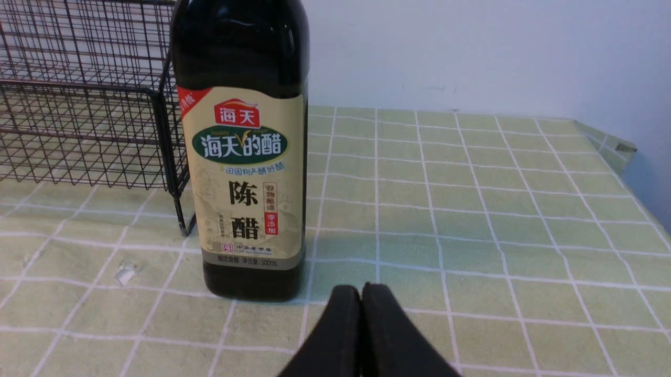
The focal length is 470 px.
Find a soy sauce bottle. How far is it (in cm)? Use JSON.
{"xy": [238, 38], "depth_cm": 20.8}
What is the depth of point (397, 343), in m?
0.086
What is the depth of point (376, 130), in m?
0.529
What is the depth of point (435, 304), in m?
0.323
